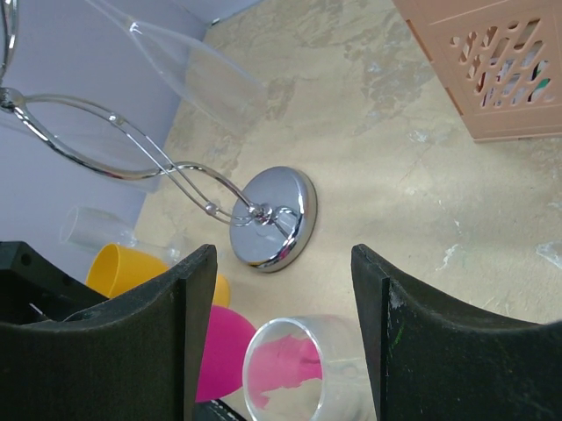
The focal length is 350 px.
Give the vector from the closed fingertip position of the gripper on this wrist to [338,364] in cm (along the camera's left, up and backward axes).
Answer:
(-2.6, -5.7, -1.8)

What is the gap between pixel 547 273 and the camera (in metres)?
0.259

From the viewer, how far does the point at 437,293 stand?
3.64 inches

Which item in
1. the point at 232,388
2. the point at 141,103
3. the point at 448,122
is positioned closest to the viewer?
the point at 232,388

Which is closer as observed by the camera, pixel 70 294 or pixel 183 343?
pixel 183 343

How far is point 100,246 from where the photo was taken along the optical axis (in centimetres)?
51.1

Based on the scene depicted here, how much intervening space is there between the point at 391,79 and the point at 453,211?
0.628 ft

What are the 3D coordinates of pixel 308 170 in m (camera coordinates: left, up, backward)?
(-0.029, 0.060, -0.463)

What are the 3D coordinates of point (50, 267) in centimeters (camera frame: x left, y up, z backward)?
(15.5, -3.4, -22.3)

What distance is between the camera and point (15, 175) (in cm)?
64.0

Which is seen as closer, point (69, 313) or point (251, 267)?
point (69, 313)

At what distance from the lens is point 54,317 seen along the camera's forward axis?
23.1 cm

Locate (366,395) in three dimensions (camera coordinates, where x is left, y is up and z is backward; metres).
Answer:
(-0.042, -0.095, -0.180)

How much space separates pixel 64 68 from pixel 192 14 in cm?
35.3

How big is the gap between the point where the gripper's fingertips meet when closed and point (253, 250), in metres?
0.311

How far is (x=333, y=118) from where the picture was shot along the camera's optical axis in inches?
18.22

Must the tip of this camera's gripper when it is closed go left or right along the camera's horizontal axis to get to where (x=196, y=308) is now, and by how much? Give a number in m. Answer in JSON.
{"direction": "left", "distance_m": 0.029}

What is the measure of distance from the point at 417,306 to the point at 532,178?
27.4 cm

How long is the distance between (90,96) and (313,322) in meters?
0.754

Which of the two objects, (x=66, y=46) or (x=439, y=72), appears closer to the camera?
(x=439, y=72)

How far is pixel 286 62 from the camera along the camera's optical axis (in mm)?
577

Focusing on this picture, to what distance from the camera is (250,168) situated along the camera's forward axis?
21.60 inches

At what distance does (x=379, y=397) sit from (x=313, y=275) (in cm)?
29.7

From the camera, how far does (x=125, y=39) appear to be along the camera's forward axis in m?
0.761

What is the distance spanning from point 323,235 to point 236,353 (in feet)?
0.600

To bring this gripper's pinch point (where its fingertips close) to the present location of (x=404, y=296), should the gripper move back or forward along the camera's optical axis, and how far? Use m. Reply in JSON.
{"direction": "back", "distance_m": 0.062}

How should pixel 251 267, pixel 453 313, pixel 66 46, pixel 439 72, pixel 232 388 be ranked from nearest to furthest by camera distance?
pixel 453 313
pixel 439 72
pixel 232 388
pixel 251 267
pixel 66 46
